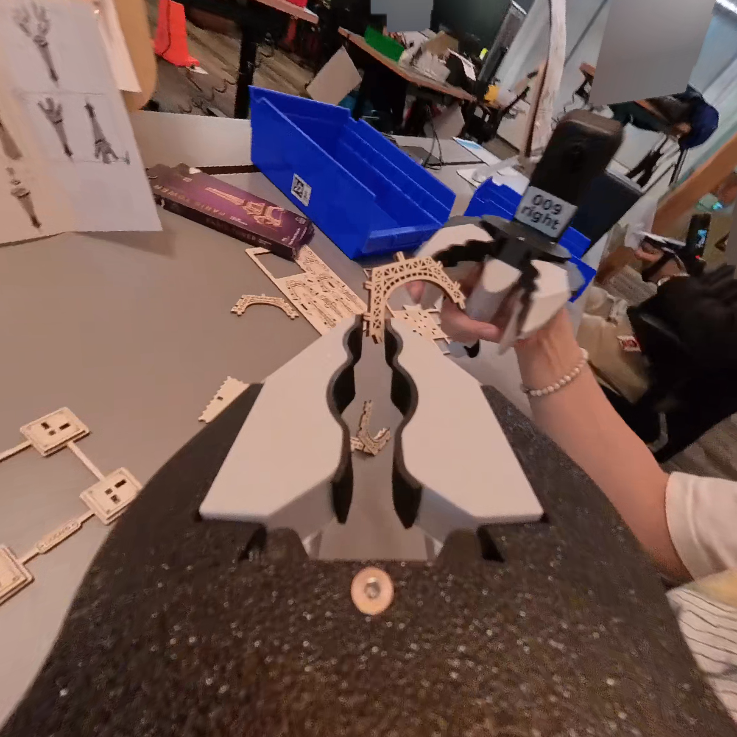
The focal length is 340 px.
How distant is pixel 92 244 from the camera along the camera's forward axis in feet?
1.076

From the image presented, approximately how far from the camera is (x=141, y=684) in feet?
0.143

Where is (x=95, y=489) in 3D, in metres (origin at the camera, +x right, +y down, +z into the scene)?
(-0.164, 0.071, 0.212)

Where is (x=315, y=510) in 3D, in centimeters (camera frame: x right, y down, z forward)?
(-1.1, 2.8, 7.0)

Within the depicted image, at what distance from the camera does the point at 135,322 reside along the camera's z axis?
29.6 centimetres

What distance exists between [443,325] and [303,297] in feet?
0.597

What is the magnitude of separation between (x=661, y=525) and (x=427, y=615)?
400 millimetres

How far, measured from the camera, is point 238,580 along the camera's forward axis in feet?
0.173

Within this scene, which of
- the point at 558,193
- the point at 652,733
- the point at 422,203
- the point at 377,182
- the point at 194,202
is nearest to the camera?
the point at 652,733

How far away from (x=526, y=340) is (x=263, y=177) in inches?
19.16

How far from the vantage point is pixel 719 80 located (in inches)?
177.53

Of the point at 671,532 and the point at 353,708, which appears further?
the point at 671,532

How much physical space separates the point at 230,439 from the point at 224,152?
0.627 meters

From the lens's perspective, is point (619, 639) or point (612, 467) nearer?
point (619, 639)

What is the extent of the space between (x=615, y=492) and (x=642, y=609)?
0.353 metres

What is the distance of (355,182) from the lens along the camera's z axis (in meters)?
0.419

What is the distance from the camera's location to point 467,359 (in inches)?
17.90

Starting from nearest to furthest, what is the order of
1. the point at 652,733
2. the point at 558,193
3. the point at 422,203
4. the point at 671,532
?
the point at 652,733, the point at 558,193, the point at 671,532, the point at 422,203

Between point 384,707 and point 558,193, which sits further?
point 558,193

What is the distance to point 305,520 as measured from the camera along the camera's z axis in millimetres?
69

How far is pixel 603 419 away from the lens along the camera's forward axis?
0.324 metres

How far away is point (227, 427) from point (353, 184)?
423 millimetres

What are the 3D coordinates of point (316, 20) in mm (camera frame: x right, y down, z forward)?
(-269, -1809, 1696)
